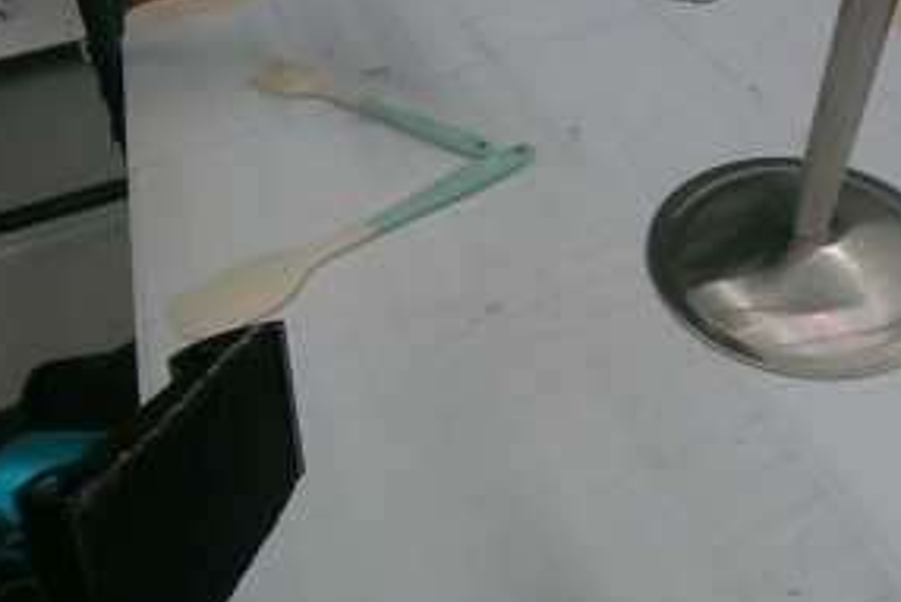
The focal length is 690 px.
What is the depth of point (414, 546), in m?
0.25
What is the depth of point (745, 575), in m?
0.24
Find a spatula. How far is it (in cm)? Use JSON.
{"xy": [241, 294], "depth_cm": 34.4}
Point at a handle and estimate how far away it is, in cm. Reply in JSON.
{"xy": [496, 168], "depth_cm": 38.8}
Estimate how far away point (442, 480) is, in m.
0.27
